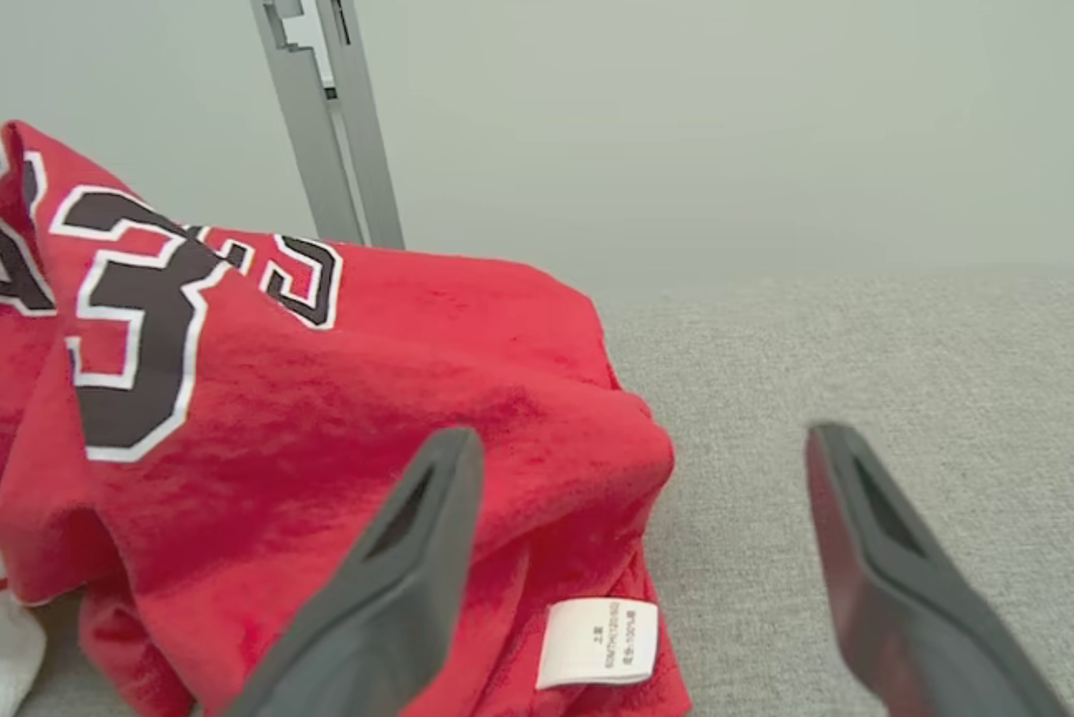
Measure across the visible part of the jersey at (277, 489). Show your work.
Real span ~ 16.1 cm
Edge pixels: (131, 706), (435, 256)
Apparent span = sqrt((435 - 131)**2 + (706 - 256)**2) = 543 px
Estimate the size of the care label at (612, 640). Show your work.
Real span ~ 3.0 cm
Edge pixels: (544, 644), (657, 639)
Apparent span = sqrt((657 - 544)**2 + (644 - 639)**2) = 113 px
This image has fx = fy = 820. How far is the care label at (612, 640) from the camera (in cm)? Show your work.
Depth = focal length * real span / apparent span = 820 * 3.0 / 113 = 21.8 cm
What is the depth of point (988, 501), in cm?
28.6
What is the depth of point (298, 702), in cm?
7.0
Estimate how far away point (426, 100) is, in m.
0.701
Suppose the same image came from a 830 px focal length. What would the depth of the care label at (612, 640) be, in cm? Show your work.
Depth = focal length * real span / apparent span = 830 * 3.0 / 113 = 22.0 cm
